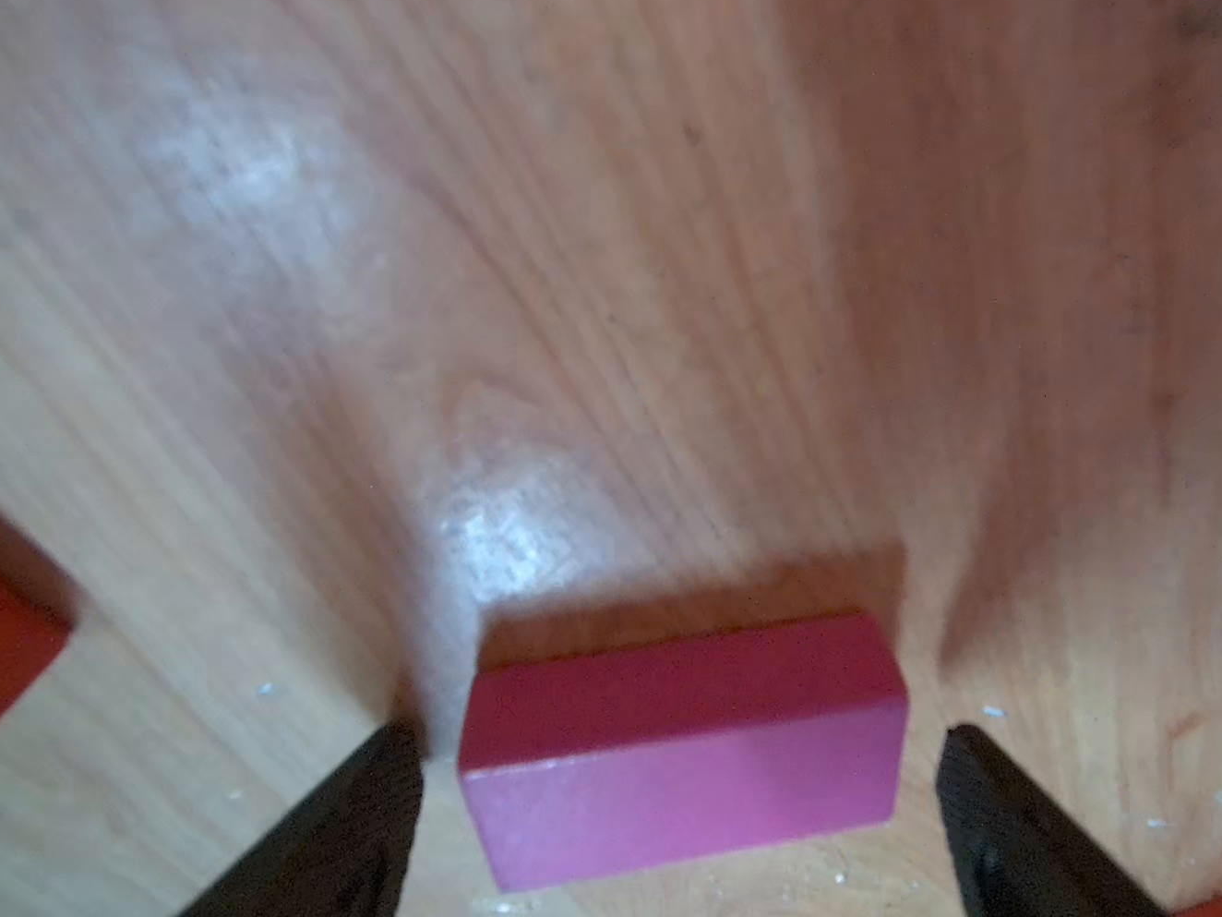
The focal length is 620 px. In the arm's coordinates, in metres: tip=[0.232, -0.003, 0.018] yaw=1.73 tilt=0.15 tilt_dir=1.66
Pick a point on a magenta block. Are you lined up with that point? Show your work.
Magenta block: at (674, 751)
Where the gripper would land: (674, 756)
Gap right in the picture ≈ -0.002 m
Gap up in the picture ≈ 0.014 m
Picture right, in the arm's axes = (cos(yaw), sin(yaw)) = (cos(1.73), sin(1.73)) = (-0.159, 0.987)
Picture up, in the arm's axes = (-sin(yaw), cos(yaw)) = (-0.987, -0.159)
Move = gap right × picture right + gap up × picture up = -0.002 × (-0.159, 0.987) + 0.014 × (-0.987, -0.159) = (-0.013, -0.004) m
New position = tip + move = (0.232, -0.003) + (-0.013, -0.004) = (0.219, -0.007) m
Length of the move = √((-0.013)² + (-0.004)²) = 0.014 m
Lined up (within 0.02 m)? 0.014 < 0.02, so yes
